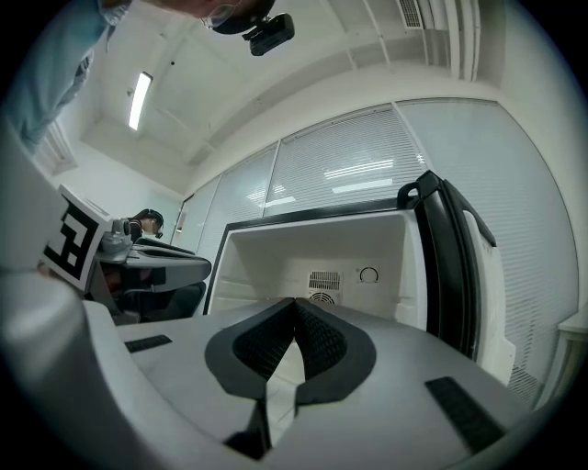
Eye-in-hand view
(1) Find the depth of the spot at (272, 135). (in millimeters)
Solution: The depth of the spot at (272, 135) is 1379 millimeters.
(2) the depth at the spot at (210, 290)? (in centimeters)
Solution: The spot at (210, 290) sits 29.2 centimeters from the camera.
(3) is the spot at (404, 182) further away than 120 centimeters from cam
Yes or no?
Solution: No
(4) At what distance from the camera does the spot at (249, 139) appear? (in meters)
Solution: The distance from the camera to the spot at (249, 139) is 1.690 meters.
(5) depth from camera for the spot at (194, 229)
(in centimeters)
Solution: Seen from the camera, the spot at (194, 229) lies at a depth of 192.4 centimeters.
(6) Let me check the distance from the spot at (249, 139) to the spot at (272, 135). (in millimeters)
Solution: A straight line from the spot at (249, 139) to the spot at (272, 135) would be 533 millimeters long.
